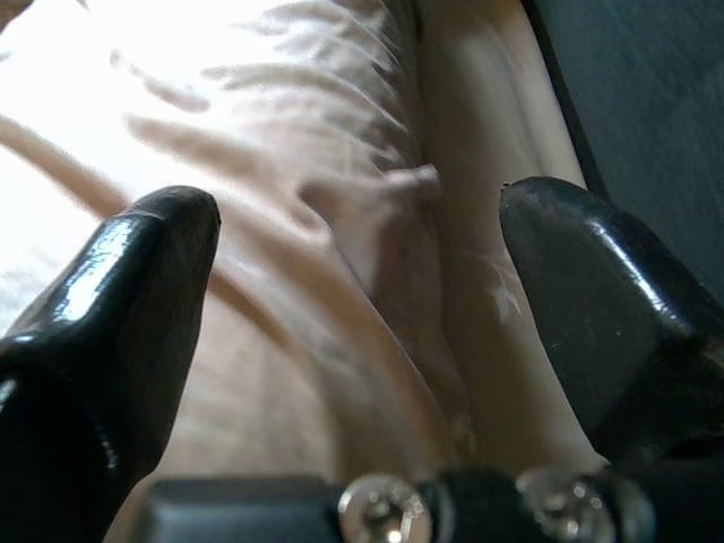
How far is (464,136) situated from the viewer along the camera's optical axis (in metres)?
0.421

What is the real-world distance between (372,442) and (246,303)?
0.204 feet

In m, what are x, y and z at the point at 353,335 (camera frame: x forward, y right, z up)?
(0.156, -0.002, -0.024)

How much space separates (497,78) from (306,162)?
13.73 inches

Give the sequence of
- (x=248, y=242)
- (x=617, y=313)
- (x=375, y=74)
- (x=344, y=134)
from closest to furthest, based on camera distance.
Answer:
(x=617, y=313) → (x=248, y=242) → (x=344, y=134) → (x=375, y=74)

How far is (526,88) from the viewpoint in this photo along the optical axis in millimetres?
456

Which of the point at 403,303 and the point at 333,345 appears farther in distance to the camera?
the point at 403,303

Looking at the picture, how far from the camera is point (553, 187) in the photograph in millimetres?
83

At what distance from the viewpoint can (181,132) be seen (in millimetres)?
229

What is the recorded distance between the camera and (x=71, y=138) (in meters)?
0.242

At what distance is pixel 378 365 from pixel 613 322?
100 mm

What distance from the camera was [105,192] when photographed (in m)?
0.211

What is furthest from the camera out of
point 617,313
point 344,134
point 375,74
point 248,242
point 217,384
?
point 375,74

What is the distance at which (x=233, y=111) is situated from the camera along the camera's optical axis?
0.239 metres

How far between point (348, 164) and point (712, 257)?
0.181 meters

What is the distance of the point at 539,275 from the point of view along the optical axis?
8.6 cm

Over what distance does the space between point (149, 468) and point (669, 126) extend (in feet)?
0.973

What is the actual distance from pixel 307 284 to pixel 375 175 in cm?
7.3

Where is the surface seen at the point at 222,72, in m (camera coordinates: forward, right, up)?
(0.267, -0.080, 0.112)

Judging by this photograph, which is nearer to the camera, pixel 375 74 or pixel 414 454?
pixel 414 454

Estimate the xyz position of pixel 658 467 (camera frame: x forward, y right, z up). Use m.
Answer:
(0.050, 0.033, -0.022)

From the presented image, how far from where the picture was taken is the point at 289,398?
14.1 cm

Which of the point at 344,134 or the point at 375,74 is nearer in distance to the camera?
the point at 344,134
